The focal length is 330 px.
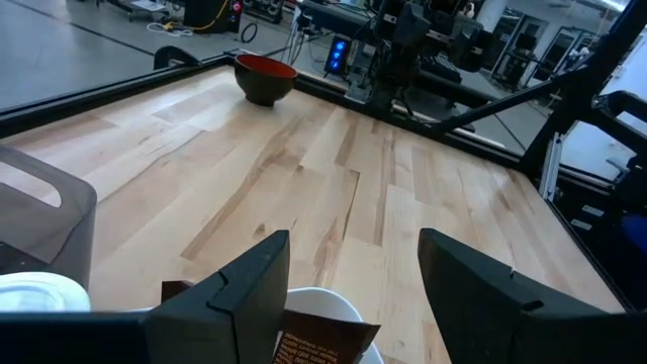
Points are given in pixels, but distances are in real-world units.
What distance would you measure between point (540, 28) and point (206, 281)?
512.5 centimetres

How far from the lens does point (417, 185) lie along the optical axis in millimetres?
519

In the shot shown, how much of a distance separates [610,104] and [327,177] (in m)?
0.618

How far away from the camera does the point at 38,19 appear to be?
3.182 metres

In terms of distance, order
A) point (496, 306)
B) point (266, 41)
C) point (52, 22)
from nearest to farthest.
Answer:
point (496, 306) → point (52, 22) → point (266, 41)

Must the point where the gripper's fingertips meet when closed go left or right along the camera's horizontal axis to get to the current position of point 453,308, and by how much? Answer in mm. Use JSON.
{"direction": "right", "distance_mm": 23}

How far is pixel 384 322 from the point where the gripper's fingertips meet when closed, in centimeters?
20.2

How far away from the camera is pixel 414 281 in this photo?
0.333m

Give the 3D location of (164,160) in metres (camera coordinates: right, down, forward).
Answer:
(-0.188, -0.029, 0.379)

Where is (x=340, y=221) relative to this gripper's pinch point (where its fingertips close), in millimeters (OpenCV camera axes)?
(6, 23, 270)

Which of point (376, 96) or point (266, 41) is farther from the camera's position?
point (266, 41)

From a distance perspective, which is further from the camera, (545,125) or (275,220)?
(545,125)

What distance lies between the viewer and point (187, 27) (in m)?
4.384

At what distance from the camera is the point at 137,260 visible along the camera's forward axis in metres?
0.259

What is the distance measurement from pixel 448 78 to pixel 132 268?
113.9 cm

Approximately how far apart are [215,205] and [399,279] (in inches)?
7.99

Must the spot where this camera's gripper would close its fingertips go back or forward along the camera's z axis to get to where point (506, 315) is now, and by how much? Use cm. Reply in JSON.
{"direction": "back", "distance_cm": 4.7}

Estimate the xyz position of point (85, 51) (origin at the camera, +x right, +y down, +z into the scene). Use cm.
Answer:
(-215.7, -120.2, 290.0)

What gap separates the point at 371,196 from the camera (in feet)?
1.475

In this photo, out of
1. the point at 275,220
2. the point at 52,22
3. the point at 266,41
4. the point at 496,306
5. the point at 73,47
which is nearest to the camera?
the point at 496,306

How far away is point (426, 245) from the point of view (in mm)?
100

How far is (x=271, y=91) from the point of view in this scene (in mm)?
576

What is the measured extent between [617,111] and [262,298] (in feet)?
2.775

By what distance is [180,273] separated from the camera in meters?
0.261

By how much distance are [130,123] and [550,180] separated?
29.38 inches

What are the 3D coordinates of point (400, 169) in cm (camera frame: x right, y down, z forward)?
(12.6, -2.7, 55.2)

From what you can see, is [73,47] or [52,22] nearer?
[73,47]
